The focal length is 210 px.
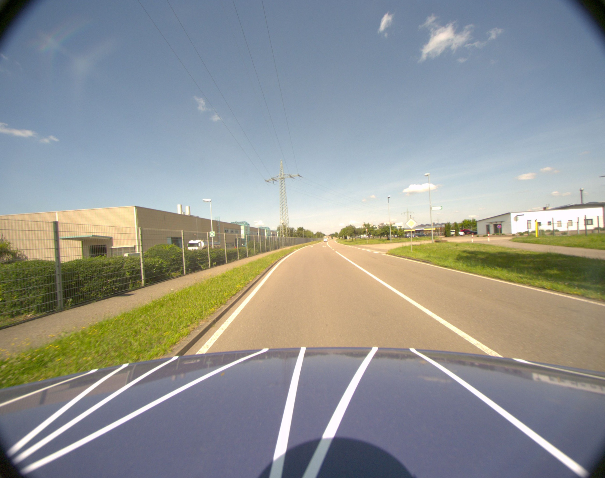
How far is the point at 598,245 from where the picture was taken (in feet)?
44.4

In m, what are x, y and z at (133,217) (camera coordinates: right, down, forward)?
(-31.32, -4.39, 39.14)

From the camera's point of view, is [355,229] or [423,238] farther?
[355,229]

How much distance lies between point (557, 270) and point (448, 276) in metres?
4.29

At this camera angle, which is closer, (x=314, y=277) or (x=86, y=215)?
(x=314, y=277)

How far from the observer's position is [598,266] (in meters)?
8.06

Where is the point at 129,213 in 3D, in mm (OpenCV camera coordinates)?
(-32137, -5181, 39109)

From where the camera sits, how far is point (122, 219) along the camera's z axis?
39228 millimetres

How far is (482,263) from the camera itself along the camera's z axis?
38.0ft

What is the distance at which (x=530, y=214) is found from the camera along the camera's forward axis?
45255 mm

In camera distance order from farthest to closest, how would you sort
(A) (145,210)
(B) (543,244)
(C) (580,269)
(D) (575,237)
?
(A) (145,210), (D) (575,237), (B) (543,244), (C) (580,269)

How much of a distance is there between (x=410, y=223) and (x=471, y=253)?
166 inches

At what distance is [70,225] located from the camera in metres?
39.9

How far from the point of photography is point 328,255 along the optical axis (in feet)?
65.2

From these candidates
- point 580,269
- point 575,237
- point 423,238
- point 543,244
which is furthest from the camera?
point 423,238

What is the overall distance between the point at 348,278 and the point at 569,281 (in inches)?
297

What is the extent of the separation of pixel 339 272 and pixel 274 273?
3.17m

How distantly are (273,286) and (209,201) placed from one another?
2150 cm

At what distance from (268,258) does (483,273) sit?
1329cm

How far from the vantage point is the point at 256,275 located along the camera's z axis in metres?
9.30

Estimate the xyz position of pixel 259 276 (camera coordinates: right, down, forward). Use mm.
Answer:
(-1885, 1513, 9050)

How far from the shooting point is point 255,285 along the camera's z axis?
7.75 meters

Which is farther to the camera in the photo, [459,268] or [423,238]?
[423,238]
